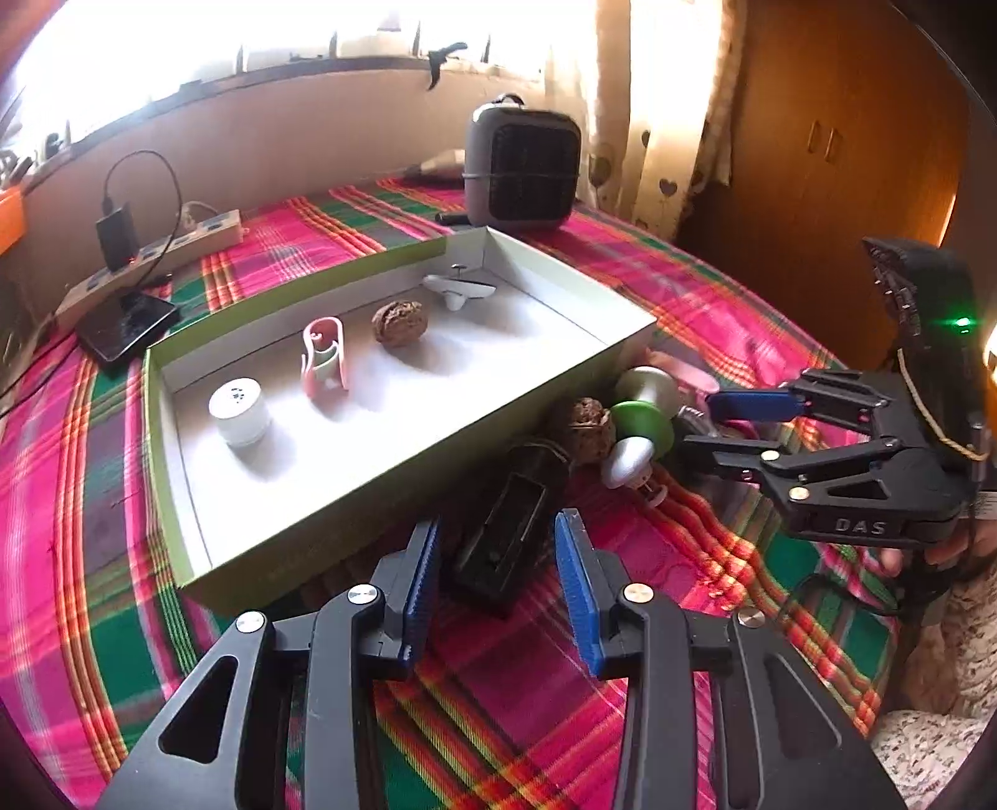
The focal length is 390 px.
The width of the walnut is 29 millimeters.
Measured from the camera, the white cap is 137 millimeters away.
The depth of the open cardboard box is 109 millimeters.
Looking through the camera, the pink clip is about 169 millimeters away.
